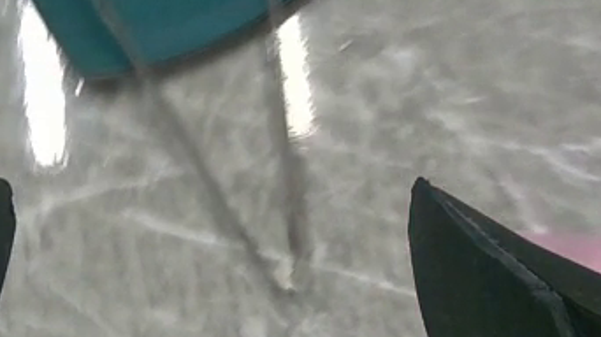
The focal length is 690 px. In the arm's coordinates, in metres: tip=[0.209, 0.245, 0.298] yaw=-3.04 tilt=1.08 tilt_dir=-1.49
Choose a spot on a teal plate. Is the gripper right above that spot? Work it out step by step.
Teal plate: pixel (180, 2)
Going straight down, the gripper lands at: (215, 235)
Gap right in the image ≈ -0.023 m
Gap up in the image ≈ 0.143 m
Image right, in the arm's axes = (cos(yaw), sin(yaw)) = (cos(-3.04), sin(-3.04)) = (-0.995, -0.101)
Image up, in the arm's axes = (-sin(yaw), cos(yaw)) = (0.101, -0.995)
Move = gap right × image right + gap up × image up = -0.023 × (-0.995, -0.101) + 0.143 × (0.101, -0.995) = (0.037, -0.140) m
Target = tip + move = (0.209, 0.245) + (0.037, -0.140) = (0.246, 0.105) m
Length of the move = √(0.037² + (-0.140)²) = 0.145 m
Lined up (within 0.02 m)? 0.145 ≥ 0.02, so no
